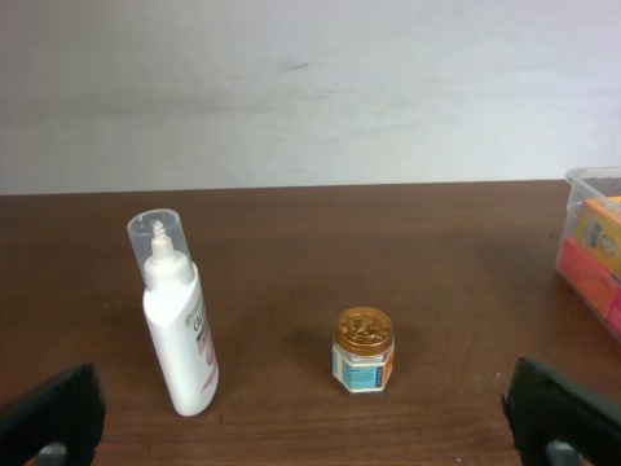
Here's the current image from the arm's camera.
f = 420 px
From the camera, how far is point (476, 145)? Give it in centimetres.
59.4 cm
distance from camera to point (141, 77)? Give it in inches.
21.8 in
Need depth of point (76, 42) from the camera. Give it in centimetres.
53.5 cm
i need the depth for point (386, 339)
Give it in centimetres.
28.2 cm
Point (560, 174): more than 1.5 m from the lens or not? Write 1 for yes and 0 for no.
0
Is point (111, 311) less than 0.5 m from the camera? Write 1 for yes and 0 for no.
1
